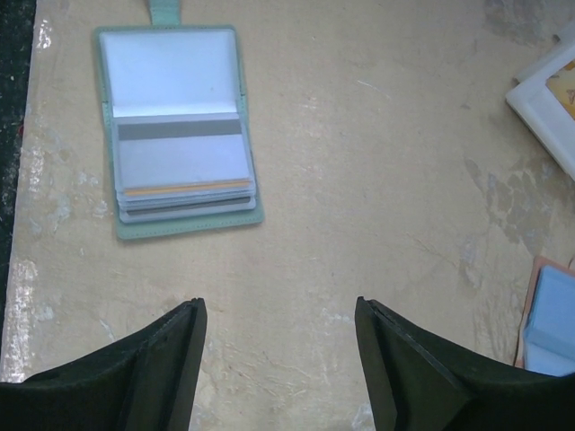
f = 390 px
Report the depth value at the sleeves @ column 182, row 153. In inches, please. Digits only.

10.8

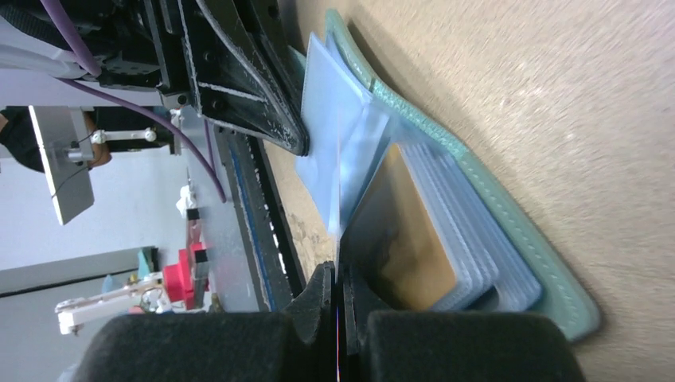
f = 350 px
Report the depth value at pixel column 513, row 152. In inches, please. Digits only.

3.9

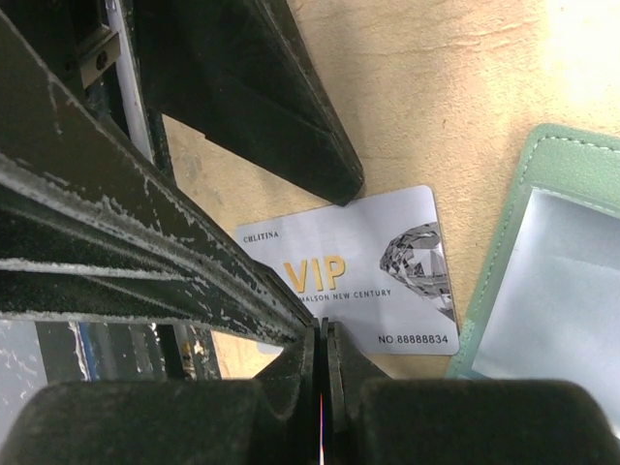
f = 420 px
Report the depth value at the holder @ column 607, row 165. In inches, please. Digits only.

3.4

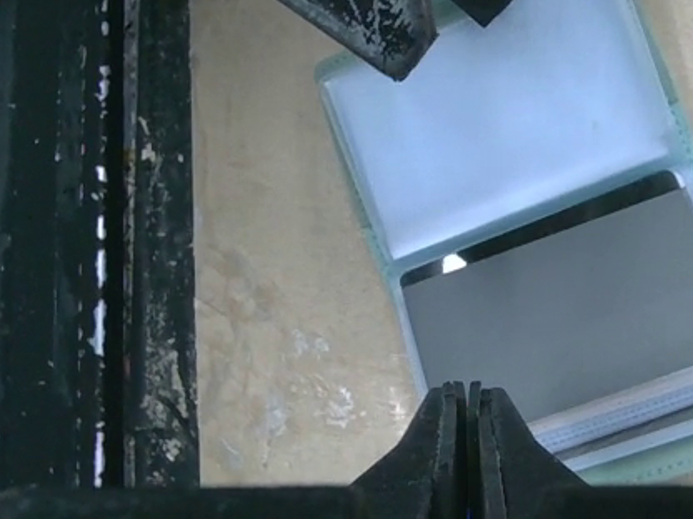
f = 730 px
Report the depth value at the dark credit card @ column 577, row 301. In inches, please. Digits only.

7.6

